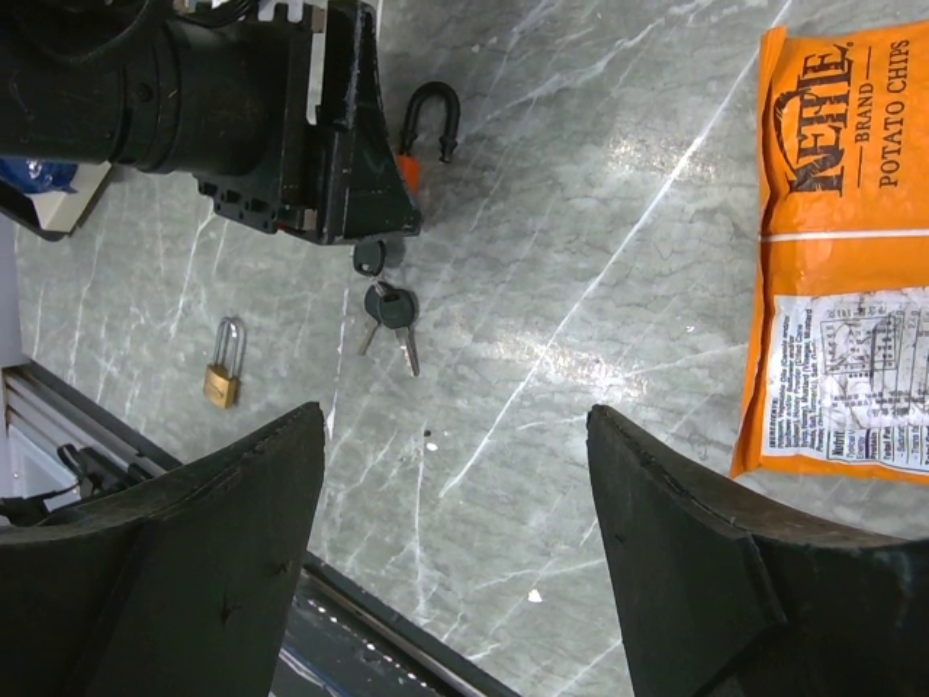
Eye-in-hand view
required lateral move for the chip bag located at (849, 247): right
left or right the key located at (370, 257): left
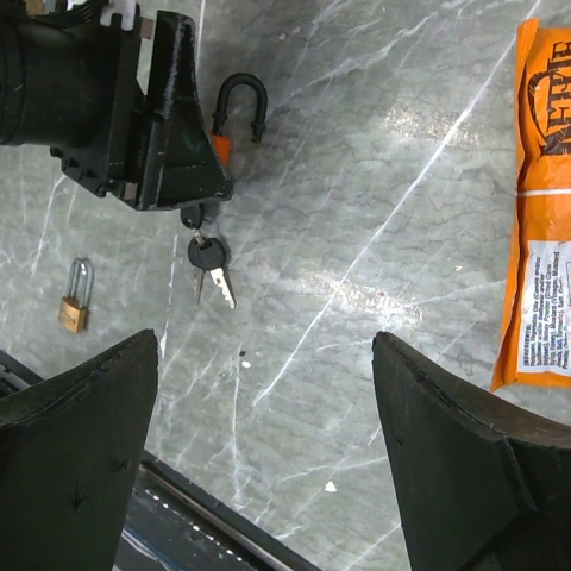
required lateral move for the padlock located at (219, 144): left
